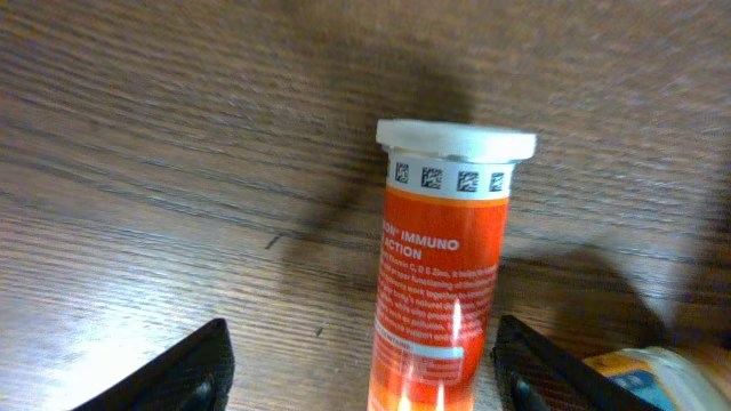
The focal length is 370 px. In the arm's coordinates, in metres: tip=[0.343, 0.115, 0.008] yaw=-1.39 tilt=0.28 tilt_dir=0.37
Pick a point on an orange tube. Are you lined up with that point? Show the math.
Orange tube: at (440, 298)
Where the gripper would land: (363, 336)
Error right in the picture: about 0.016 m
Error up in the picture: about 0.017 m
Picture right, in the arm's axes = (cos(yaw), sin(yaw)) = (cos(-1.39), sin(-1.39)) = (0.180, -0.984)
Picture up, in the arm's axes = (-sin(yaw), cos(yaw)) = (0.984, 0.180)
Move = error right * picture right + error up * picture up = 0.016 * (0.180, -0.984) + 0.017 * (0.984, 0.180) = (0.020, -0.013) m
Target = tip + move = (0.343, 0.115) + (0.020, -0.013) = (0.363, 0.102) m
Distance to move = sqrt(0.020^2 + (-0.013)^2) = 0.024 m
Lined up (within 0.02 m)? 0.024 >= 0.02, so no
